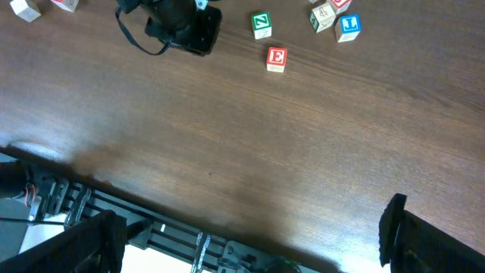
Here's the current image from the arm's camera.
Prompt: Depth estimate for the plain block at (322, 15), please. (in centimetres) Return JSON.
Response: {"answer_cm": 41.2}

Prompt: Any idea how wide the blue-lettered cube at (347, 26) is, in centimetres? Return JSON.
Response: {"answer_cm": 3.8}

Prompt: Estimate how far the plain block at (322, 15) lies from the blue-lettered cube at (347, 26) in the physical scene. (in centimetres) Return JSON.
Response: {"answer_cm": 4.6}

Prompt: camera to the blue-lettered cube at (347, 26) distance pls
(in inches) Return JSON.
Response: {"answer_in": 16.0}

